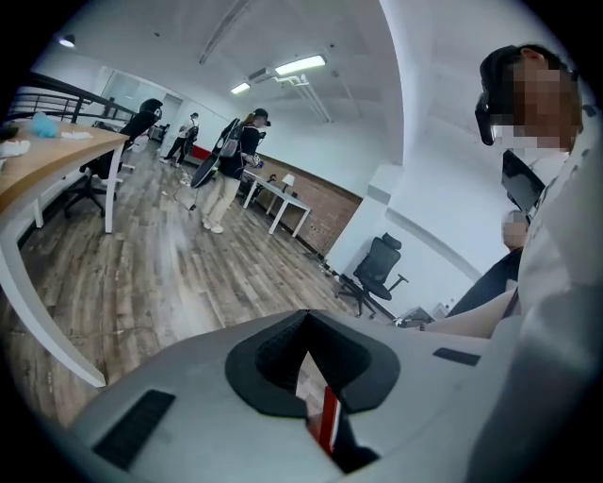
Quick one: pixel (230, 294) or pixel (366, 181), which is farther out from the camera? Pixel (366, 181) is deeper.
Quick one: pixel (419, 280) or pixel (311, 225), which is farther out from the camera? Pixel (311, 225) is deeper.
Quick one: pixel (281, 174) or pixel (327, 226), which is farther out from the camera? Pixel (281, 174) is deeper.
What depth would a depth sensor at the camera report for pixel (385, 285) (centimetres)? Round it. Around 212 cm.
